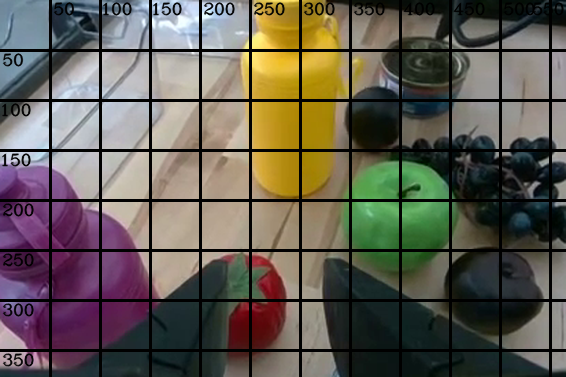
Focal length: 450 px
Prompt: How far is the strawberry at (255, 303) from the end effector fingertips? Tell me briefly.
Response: 6.7 inches.

